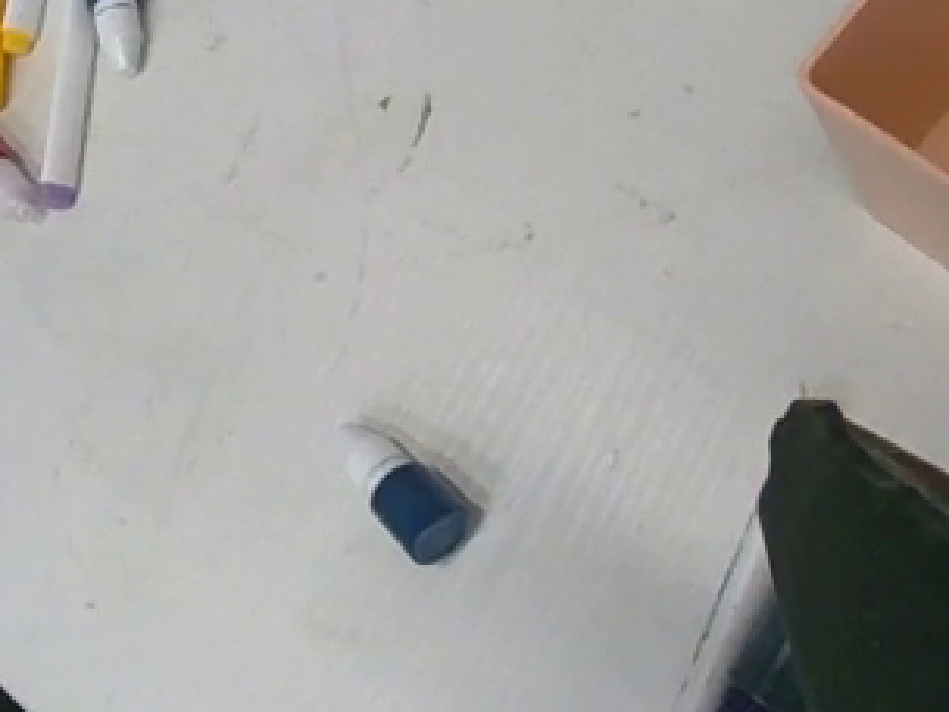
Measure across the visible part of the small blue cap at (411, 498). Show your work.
Physical span: about 2.8 cm
Endpoints: (389, 472), (453, 548)
Span in the image = sqrt((453 - 389)^2 + (548 - 472)^2) = 99 px
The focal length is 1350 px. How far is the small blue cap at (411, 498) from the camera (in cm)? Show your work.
Depth = focal length * physical span / span in the image = 1350 * 2.8 / 99 = 38.2 cm
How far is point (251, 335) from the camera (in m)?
0.443
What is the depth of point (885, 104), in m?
0.323
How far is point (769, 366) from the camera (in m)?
0.362
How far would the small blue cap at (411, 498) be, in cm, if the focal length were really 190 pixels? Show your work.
Depth = focal length * physical span / span in the image = 190 * 2.8 / 99 = 5.4 cm
